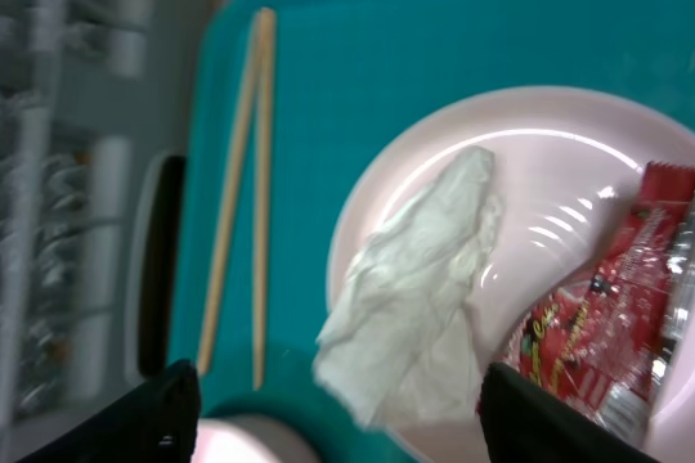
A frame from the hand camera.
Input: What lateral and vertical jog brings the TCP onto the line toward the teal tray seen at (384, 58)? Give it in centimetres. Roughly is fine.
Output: right by 3 cm, up by 6 cm
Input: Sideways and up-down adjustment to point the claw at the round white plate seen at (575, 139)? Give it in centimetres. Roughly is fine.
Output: right by 11 cm, up by 3 cm
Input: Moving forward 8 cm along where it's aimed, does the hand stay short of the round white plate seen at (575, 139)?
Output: yes
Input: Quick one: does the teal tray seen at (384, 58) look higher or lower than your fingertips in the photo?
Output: higher
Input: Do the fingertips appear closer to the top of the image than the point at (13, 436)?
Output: yes
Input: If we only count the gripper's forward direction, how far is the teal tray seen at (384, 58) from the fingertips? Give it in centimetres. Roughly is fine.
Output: 19 cm
